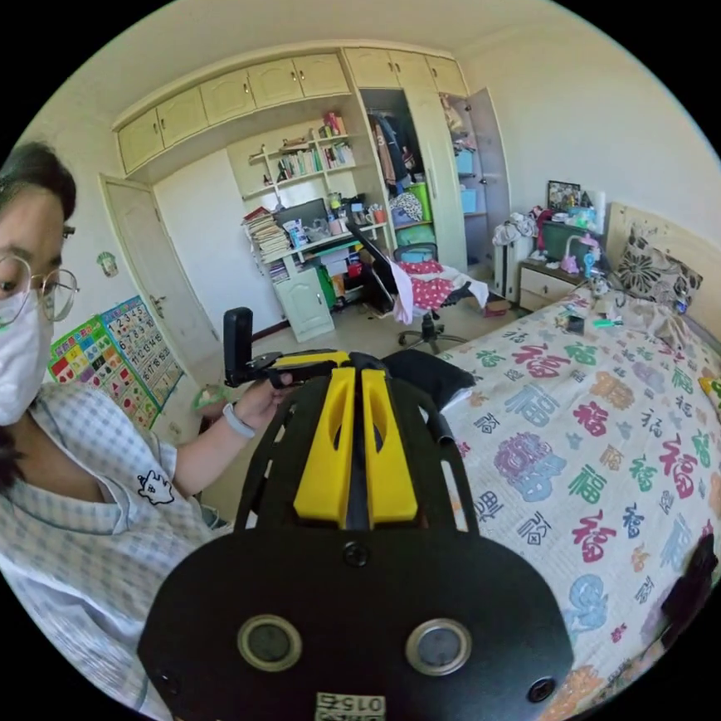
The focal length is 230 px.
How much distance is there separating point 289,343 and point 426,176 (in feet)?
6.428

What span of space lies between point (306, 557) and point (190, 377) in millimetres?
1811

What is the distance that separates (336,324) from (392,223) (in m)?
1.064

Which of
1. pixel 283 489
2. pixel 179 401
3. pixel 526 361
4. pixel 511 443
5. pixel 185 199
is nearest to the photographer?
pixel 283 489

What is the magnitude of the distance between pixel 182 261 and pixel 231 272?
1.738ft

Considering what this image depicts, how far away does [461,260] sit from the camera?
2110 millimetres

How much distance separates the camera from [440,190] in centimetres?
167.5

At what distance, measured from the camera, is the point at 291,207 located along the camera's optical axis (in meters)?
1.780

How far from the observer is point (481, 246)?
7.346 feet

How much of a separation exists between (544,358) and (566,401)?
209 millimetres

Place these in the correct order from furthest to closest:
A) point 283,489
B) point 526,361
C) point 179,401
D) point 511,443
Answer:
point 179,401 → point 526,361 → point 511,443 → point 283,489

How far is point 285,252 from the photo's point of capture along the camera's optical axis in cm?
164.0

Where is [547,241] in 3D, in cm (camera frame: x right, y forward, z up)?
(135.6, 125.6, 89.4)

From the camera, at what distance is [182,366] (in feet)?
4.431

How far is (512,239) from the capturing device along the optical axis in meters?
1.409

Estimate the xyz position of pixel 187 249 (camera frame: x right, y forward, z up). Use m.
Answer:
(-1.648, 1.744, 1.094)

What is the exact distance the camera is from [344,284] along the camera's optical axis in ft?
7.446

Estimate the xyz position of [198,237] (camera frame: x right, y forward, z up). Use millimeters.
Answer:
(-1528, 1738, 1190)

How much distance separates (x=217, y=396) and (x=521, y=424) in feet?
5.303

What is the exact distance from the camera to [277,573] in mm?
36

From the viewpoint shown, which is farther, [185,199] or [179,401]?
[185,199]

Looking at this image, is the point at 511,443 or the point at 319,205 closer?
the point at 511,443

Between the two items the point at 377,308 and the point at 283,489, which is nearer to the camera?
the point at 283,489
